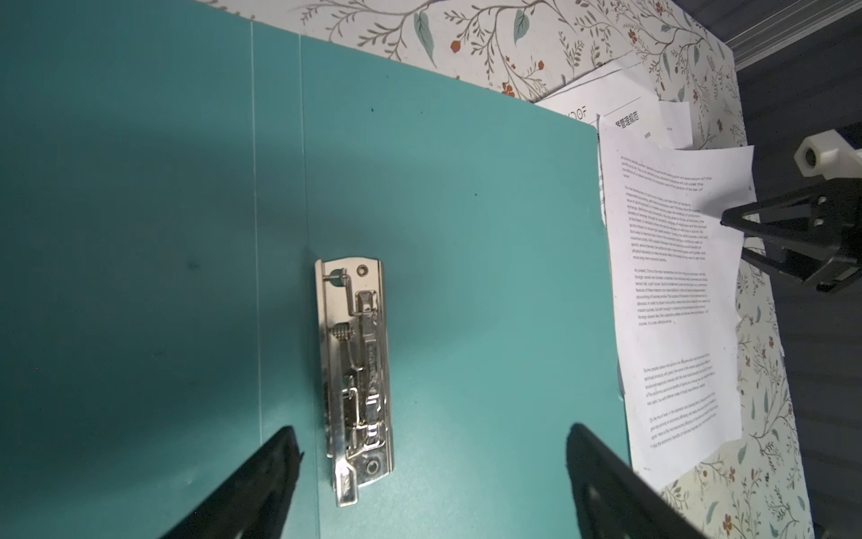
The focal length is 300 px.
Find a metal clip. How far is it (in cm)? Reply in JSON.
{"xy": [351, 313], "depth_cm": 14.4}
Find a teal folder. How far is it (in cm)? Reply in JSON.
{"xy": [217, 150], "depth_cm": 12.7}
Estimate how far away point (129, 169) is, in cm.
11.3
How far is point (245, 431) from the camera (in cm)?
12.2
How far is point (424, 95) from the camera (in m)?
0.18
